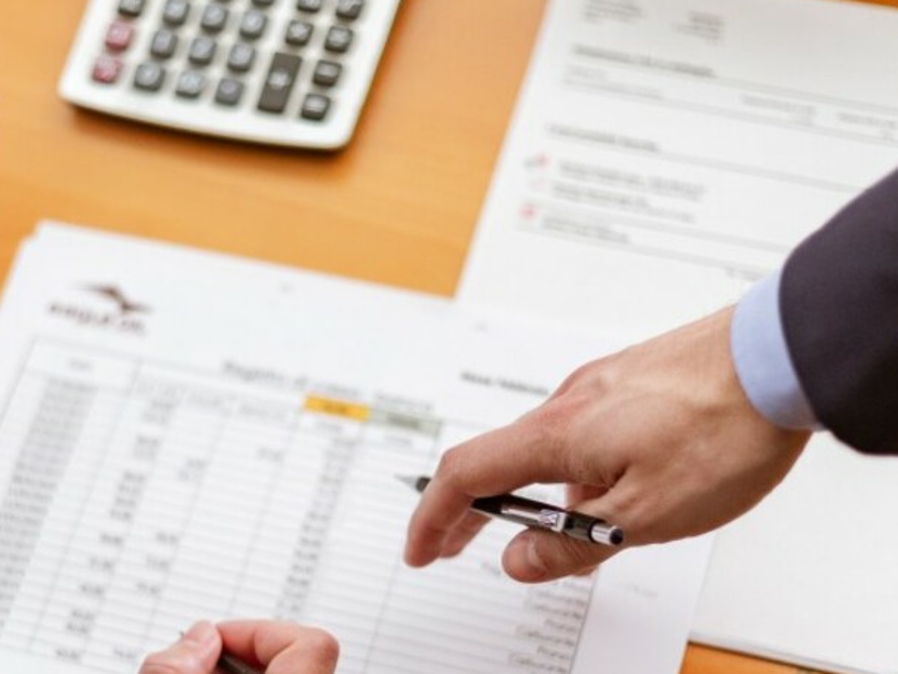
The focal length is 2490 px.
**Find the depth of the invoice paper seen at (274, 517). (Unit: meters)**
0.960 m

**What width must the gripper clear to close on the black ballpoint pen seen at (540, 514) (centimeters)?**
0.9 cm

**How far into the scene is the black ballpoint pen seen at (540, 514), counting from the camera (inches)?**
34.4 in

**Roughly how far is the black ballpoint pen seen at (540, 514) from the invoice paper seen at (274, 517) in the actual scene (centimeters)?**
12.6 cm

